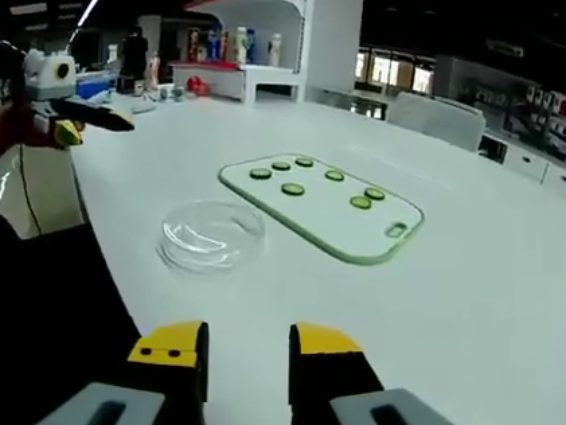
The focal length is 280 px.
- Need to know if the spot at 51,143 is further from the camera than the spot at 58,14. Reply YES or NO.
- NO
- What is the true 3D distance from the spot at 58,14 to the spot at 460,69?
- roughly 853.3 centimeters
- Estimate how far the spot at 494,227 lies from the spot at 187,289 in the physical scene.
- About 47.0 centimeters apart.
- Please verify whether the lens is less than 13 centimeters from the spot at 206,284. Reply YES or NO.
- NO
- What's the camera depth reading for the spot at 494,227?
- Approximately 38.5 centimeters.
- Say which is nearer to the lens: the spot at 460,69 or the spot at 187,289.
- Pretty sure it's the spot at 187,289.
- Say the depth of the spot at 226,271.
- I'd estimate 25.3 centimeters.
